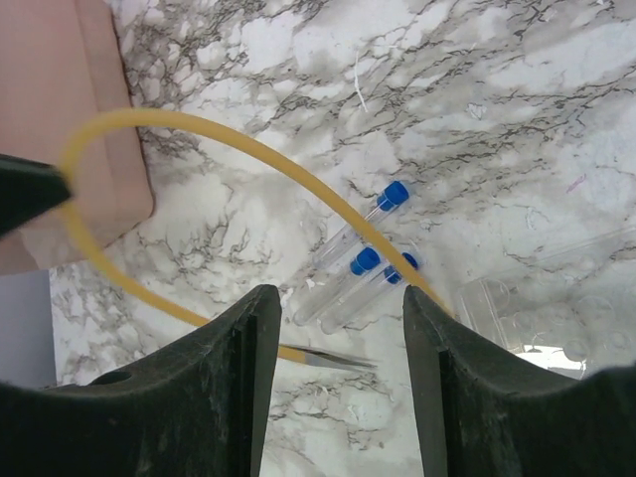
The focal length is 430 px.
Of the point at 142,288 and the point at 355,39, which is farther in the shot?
the point at 142,288

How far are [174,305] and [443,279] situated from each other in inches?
10.81

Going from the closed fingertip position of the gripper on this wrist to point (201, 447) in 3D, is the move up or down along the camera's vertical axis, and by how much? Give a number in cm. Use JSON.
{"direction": "down", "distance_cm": 1.7}

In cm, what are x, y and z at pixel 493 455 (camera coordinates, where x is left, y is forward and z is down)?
(-2.3, 5.5, 2.9)

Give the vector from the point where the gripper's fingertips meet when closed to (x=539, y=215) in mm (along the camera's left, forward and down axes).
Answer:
(-105, 61, -32)

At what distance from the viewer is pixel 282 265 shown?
33.0 centimetres

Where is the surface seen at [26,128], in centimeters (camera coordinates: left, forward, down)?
(22.5, 35.2, -8.5)

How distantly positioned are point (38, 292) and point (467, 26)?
68.1 centimetres

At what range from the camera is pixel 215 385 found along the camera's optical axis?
0.08m

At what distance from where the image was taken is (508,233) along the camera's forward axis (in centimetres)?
22.0

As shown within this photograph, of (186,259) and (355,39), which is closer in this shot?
(355,39)

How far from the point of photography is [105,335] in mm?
526

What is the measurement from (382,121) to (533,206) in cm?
10.6

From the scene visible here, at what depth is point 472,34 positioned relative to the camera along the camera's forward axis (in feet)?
0.75

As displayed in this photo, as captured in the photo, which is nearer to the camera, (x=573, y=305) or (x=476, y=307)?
(x=573, y=305)

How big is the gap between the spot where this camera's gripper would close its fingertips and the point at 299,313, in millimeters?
177

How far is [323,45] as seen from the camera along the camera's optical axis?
0.29 m

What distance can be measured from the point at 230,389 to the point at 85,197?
33.9 cm

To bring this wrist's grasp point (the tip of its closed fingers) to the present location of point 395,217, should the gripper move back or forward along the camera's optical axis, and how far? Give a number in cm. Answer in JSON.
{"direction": "forward", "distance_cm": 11.6}

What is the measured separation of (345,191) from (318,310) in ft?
0.29

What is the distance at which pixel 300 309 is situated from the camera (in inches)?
12.61

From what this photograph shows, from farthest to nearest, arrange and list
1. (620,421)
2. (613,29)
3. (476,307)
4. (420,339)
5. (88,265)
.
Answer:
1. (88,265)
2. (476,307)
3. (613,29)
4. (420,339)
5. (620,421)

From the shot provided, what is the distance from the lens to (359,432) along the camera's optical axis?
29.1cm

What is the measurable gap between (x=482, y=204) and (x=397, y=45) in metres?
0.11

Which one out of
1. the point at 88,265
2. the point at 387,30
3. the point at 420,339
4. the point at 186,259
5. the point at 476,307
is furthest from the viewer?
the point at 88,265

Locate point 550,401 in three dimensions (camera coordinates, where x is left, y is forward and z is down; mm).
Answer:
(-23, 40, 16)

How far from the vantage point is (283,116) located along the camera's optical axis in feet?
1.05
